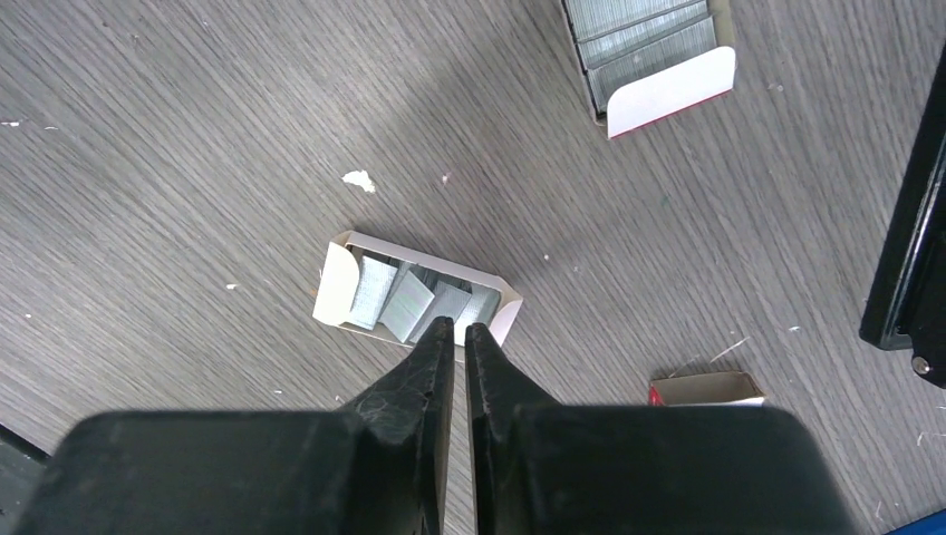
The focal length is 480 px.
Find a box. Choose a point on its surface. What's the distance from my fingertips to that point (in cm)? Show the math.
Where the fingertips would meet: at (457, 332), depth ≈ 14.9 cm
Box: at (727, 387), depth ≈ 18.7 cm
Forward = object depth - fingertip depth = 18.7 - 14.9 = 3.8 cm
Right of the fingertips ≈ 10.5 cm
Down from the fingertips ≈ 2.6 cm
Distance = √(forward² + right² + down²) = √(3.8² + 10.5² + 2.6²) = 11.5 cm
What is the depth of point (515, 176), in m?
0.154
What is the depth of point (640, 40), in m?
0.129
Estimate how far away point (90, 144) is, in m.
0.147
